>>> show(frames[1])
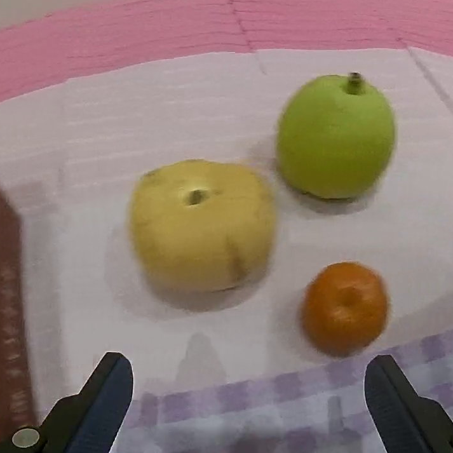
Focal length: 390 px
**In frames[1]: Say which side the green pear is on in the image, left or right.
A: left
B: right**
B

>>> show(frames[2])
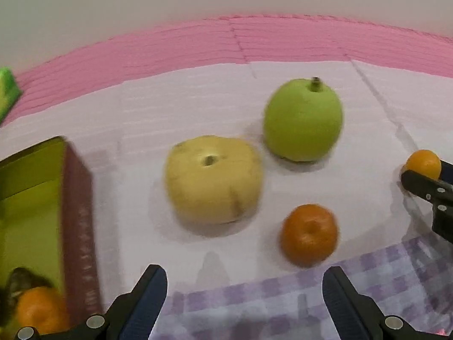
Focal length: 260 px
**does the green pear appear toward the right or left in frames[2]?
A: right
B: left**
A

